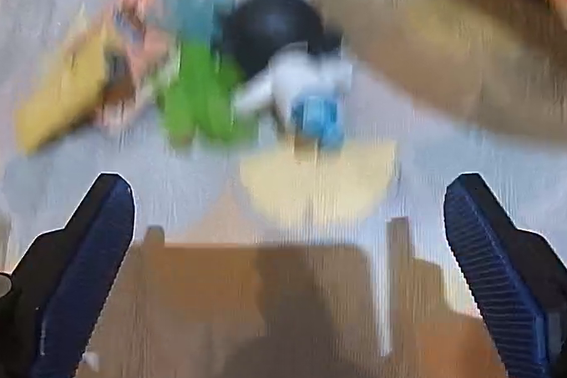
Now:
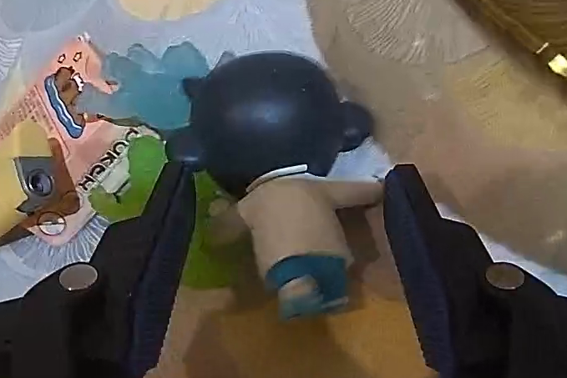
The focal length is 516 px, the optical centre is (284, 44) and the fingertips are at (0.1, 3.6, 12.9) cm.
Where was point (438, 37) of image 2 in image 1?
out of view
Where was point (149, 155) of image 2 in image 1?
[195, 53]
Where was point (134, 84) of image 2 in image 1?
[186, 9]
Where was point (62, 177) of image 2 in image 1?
[128, 72]
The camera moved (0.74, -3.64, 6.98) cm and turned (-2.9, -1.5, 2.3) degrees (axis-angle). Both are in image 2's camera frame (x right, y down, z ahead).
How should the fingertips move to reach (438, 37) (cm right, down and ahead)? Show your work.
In image 1: out of view, so can't triangulate
Depth ≈ 15.0 cm
Right of the camera = (x − centre x) × depth / focal length = (438 − 284) × 15.0 / 516 = 4.5 cm
Down from the camera = (y − centre y) × depth / focal length = (37 − 44) × 15.0 / 516 = -0.2 cm
Offset = (right, down, depth) − fingertips = (4.5, -0.2, 15.0) − (0.1, 3.6, 12.9) = (4.4, -3.8, 2.1) cm
If I closed now, would that point be between the fingertips? no
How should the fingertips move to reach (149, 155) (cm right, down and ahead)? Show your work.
In image 1: (195, 53)
Lens distortion: small
Corrected for the turn = (195, 53) rotated by (2.9, 1.5, -2.3) degrees = (209, 30)
Shift in y = 30 − 155 = -125 px
Pixels from centre = 30 − 44 = -14 px
Depth = (focal length × move down − pixels from centre × move ahead) / shift = (516 × (-3.64) − (-14) × 6.98) / (-125) = (-1878.24 − (-97.72)) / (-125) = -1780.52 / (-125) = 14.2 cm
Right of the camera ≈ -3.9 cm
Down from the camera ≈ 3.2 cm
Offset = (right, down, depth) − fingertips = (-3.9, 3.2, 14.2) − (0.1, 3.6, 12.9) = (-4.0, -0.4, 1.3) cm
If I closed now, would that point be between the fingertips? maybe
